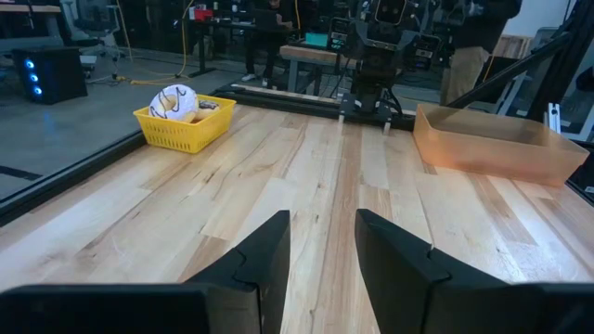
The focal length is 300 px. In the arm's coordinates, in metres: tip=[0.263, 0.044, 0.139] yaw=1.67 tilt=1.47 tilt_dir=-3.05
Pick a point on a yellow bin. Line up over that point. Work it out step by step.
Yellow bin: at (187, 137)
Spot straight below the gripper: below the image
Error right in the image ≈ -0.181 m
Error up in the image ≈ 0.361 m
Image right, in the arm's axes = (cos(yaw), sin(yaw)) = (cos(1.67), sin(1.67)) = (-0.099, 0.995)
Image up, in the arm's axes = (-sin(yaw), cos(yaw)) = (-0.995, -0.099)
Move = error right × image right + error up × image up = -0.181 × (-0.099, 0.995) + 0.361 × (-0.995, -0.099) = (-0.341, -0.216) m
Target = tip + move = (0.263, 0.044) + (-0.341, -0.216) = (-0.078, -0.172) m
Distance to move = √((-0.341)² + (-0.216)²) = 0.404 m
Lined up before the move (within 0.02 m)? 0.404 ≥ 0.02, so no
